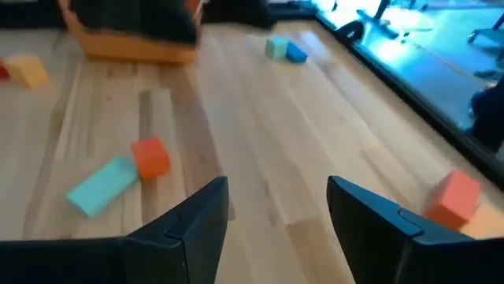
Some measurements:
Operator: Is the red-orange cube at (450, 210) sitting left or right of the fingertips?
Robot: right
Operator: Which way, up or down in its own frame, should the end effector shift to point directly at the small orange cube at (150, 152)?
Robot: down
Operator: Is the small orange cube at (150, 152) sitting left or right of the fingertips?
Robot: left
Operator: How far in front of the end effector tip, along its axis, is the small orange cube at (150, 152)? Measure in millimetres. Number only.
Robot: 146
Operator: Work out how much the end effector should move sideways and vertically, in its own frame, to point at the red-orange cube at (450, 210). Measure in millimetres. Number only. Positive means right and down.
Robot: (182, 95)
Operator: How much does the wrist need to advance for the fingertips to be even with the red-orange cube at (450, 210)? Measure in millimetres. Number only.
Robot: 117
